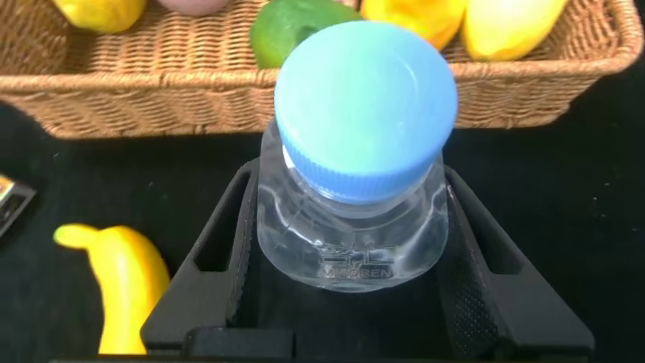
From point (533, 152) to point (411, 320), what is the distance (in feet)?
0.48

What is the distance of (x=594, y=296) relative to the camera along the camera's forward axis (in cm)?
19.6

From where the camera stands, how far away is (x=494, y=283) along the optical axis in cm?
8.6

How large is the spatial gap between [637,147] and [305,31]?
0.791 feet

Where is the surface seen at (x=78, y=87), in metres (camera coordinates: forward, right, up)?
(0.185, -0.139, 0.056)

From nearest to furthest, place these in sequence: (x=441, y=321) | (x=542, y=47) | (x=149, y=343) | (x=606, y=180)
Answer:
(x=149, y=343) → (x=441, y=321) → (x=606, y=180) → (x=542, y=47)

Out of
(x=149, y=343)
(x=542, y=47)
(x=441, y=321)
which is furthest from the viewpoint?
(x=542, y=47)

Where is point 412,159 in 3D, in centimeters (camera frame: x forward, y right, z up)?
(7.1, 2.0, 0.5)

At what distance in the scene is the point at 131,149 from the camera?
0.24 metres

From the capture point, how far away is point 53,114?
0.719ft

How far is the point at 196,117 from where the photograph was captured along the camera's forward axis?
226 mm

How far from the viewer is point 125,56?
0.27 metres

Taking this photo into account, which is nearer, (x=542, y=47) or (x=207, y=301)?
(x=207, y=301)

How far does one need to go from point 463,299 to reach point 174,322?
0.08 metres

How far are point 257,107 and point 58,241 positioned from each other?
0.516ft

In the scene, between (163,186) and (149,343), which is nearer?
(149,343)

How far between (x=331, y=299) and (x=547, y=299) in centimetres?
13.7

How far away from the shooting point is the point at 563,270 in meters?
0.20

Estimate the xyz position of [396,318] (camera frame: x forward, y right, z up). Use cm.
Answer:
(19.6, 4.6, -8.0)

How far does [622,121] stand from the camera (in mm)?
233

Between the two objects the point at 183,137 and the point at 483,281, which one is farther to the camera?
the point at 183,137

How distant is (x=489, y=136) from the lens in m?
0.23

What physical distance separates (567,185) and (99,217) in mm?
323
